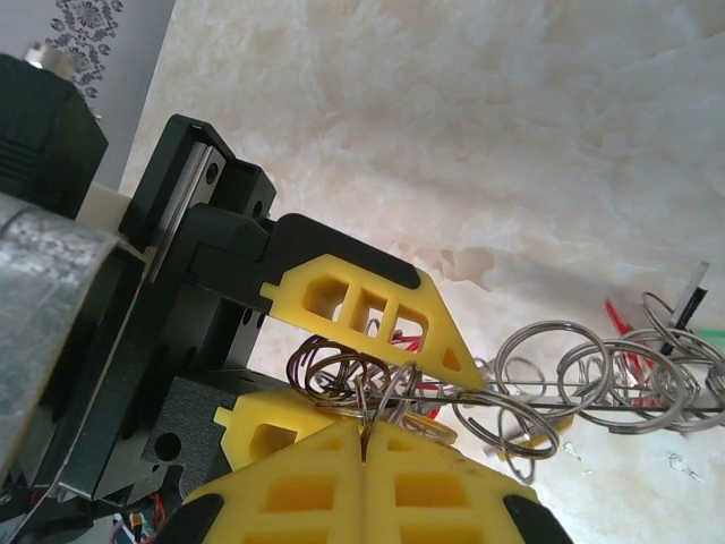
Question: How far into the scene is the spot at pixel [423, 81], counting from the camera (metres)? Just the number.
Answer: 0.347

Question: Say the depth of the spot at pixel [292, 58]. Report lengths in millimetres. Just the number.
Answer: 437

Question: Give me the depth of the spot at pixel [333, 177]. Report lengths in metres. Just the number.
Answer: 0.387

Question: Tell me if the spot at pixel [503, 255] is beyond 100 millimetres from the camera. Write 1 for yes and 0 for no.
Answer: 1

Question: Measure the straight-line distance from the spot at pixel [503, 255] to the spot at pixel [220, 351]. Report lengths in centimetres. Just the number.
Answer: 21.0

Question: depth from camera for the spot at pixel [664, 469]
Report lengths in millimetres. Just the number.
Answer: 231

